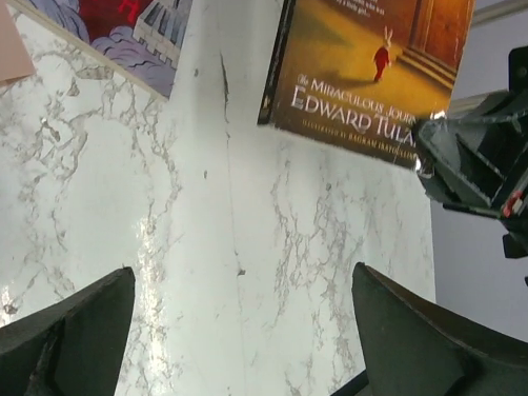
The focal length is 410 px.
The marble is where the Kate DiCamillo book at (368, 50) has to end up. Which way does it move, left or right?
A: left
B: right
A
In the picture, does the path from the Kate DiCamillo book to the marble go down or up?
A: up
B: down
B
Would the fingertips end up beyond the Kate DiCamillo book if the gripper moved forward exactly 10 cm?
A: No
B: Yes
A
